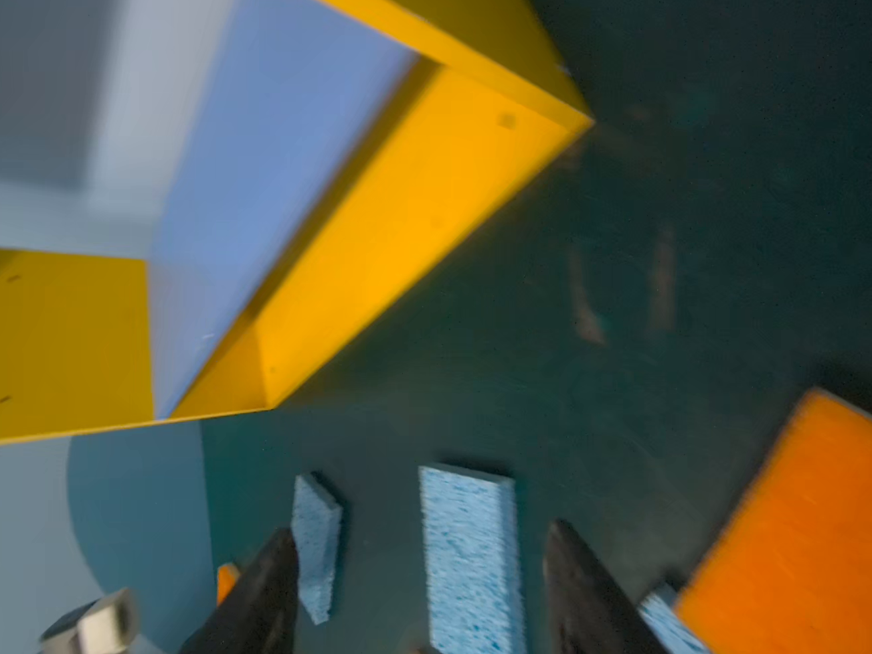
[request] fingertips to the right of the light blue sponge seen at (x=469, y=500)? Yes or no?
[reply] No
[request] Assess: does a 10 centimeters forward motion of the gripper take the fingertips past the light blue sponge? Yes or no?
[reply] No
